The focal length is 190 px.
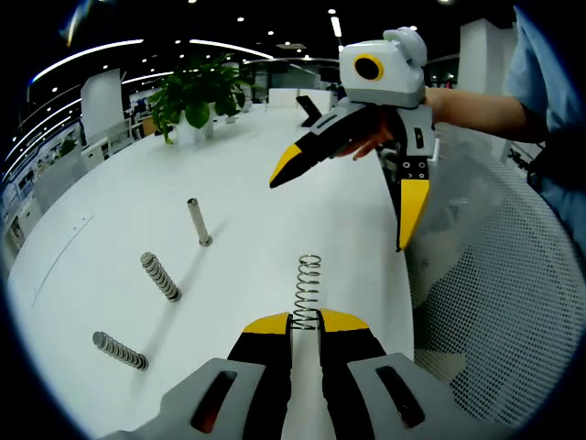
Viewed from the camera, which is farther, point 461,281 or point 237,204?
point 237,204

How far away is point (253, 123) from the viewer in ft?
2.506

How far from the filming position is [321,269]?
197 millimetres

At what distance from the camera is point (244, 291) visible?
0.171m

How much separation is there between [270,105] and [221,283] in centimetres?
138.3

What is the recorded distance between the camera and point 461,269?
6.19 inches

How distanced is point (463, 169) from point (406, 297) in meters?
0.181

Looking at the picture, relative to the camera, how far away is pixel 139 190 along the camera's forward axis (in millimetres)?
311

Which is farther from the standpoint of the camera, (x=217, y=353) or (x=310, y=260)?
(x=310, y=260)

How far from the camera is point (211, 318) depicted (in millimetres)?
145

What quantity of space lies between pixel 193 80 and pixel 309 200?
18.66 inches

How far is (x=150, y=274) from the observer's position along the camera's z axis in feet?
0.409

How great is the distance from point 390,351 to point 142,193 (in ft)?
1.540

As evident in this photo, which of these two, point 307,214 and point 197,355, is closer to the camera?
point 197,355

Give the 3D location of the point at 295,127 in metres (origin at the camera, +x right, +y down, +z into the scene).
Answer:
(-0.023, -0.365, 0.686)

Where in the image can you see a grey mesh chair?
(494, 303)

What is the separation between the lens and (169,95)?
38.2 cm

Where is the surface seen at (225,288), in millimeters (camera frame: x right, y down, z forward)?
(-73, 63, 172)
